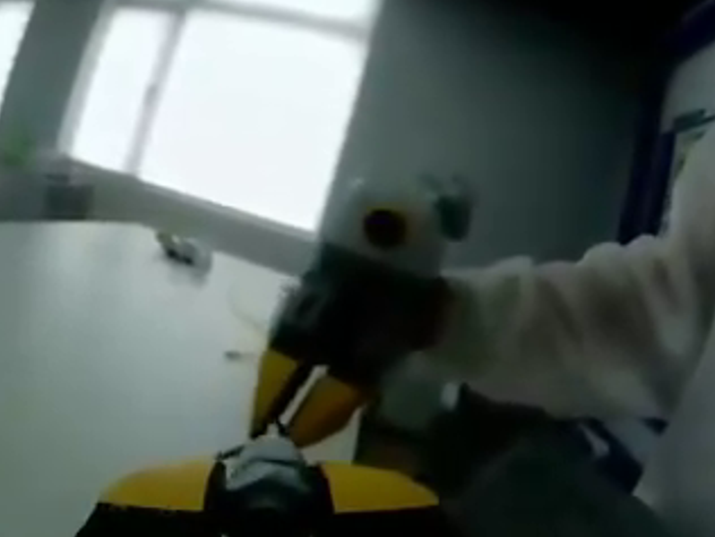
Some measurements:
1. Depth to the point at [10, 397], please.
44.4 cm
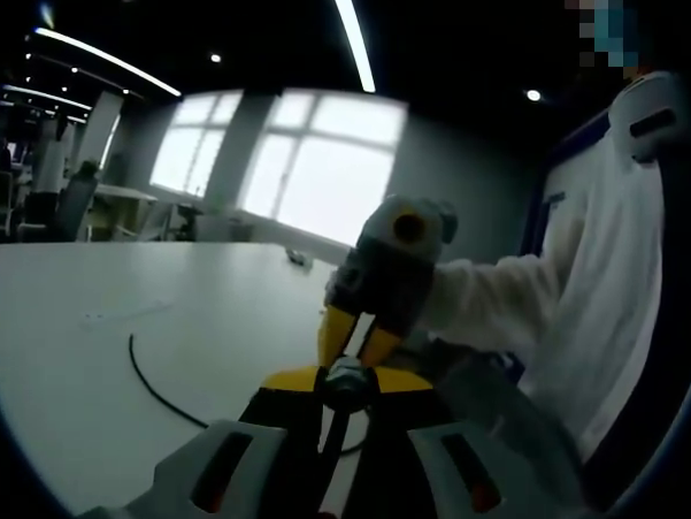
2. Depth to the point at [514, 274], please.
27.9 cm
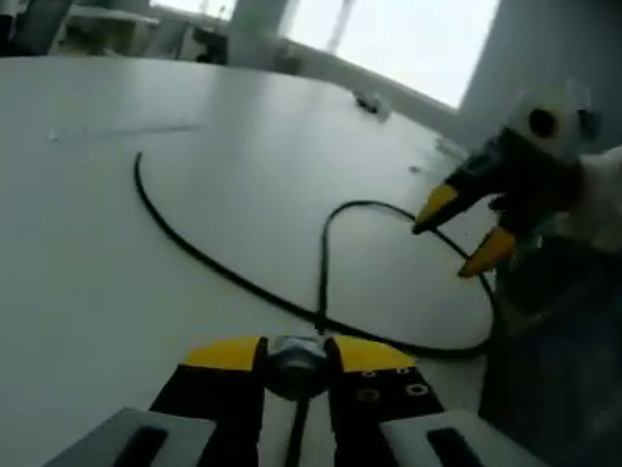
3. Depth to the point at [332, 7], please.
221.8 cm
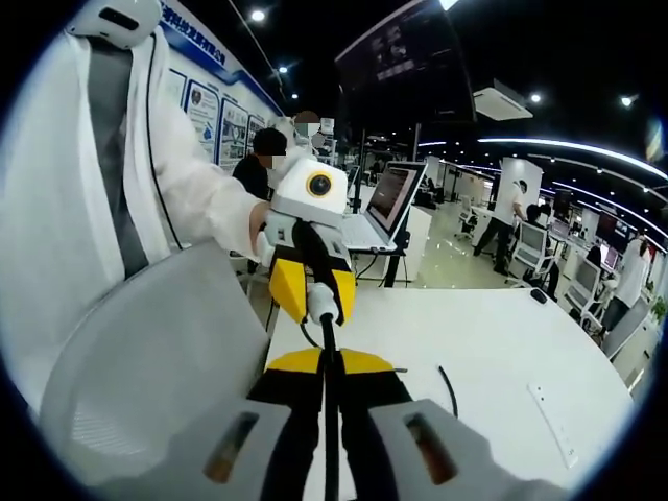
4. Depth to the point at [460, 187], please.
471.7 cm
